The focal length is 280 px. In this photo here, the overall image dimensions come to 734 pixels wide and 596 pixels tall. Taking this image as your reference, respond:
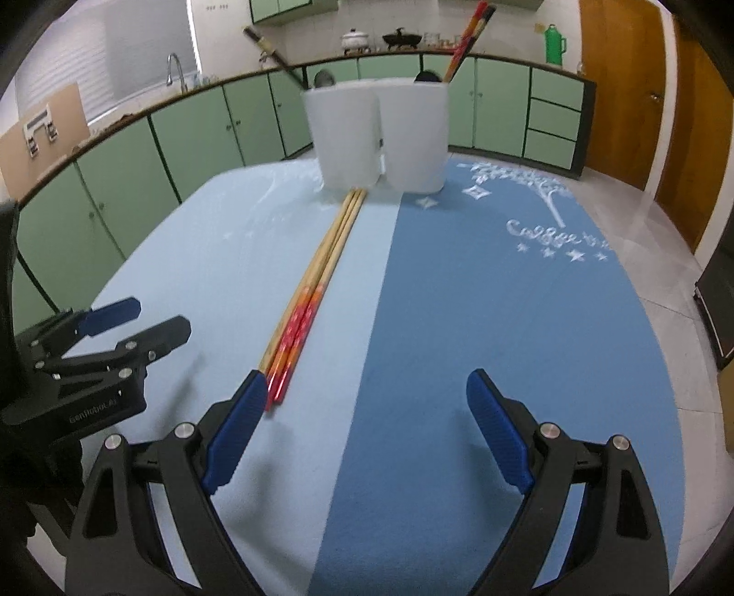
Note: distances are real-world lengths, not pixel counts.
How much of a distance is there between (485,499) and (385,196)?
0.894 ft

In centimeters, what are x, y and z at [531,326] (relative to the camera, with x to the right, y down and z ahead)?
(10.4, 1.8, 15.6)

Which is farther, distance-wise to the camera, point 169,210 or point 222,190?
point 169,210

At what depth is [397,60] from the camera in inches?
54.67

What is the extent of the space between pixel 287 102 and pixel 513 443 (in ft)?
7.390

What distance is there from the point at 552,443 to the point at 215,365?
0.594 ft

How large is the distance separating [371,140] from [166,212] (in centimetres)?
138.6

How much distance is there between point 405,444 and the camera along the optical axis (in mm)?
120

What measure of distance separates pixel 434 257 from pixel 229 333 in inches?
6.25

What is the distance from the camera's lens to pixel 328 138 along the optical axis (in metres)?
0.255

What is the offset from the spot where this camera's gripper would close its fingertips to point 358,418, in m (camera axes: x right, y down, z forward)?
(-0.005, 0.023, 0.002)

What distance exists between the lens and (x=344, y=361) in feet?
0.508

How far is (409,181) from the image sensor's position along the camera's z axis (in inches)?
10.88

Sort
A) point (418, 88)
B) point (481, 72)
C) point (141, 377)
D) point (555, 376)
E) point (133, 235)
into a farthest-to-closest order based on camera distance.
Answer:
point (481, 72) → point (133, 235) → point (418, 88) → point (555, 376) → point (141, 377)

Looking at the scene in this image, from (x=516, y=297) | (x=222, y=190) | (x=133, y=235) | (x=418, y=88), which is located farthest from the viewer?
(x=133, y=235)

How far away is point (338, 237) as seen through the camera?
230 mm

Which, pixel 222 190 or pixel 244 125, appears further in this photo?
pixel 244 125

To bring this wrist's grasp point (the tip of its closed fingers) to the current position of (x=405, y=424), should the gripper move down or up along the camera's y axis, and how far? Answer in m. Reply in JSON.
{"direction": "down", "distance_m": 0.025}

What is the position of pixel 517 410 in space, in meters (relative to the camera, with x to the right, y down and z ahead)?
(0.051, 0.038, 0.081)

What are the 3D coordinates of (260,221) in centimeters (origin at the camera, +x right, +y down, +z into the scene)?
(-11.3, -8.2, 27.5)

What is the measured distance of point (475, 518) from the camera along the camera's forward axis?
0.089 metres

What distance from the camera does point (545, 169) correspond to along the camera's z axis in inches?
60.32

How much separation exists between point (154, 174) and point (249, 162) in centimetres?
66.5

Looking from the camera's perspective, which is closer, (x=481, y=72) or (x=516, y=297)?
(x=516, y=297)

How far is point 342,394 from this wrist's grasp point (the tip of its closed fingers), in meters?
0.023

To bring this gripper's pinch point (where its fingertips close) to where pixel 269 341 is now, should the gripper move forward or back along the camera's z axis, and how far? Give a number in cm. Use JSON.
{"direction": "forward", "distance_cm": 4.0}

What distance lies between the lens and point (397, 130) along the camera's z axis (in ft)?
0.774
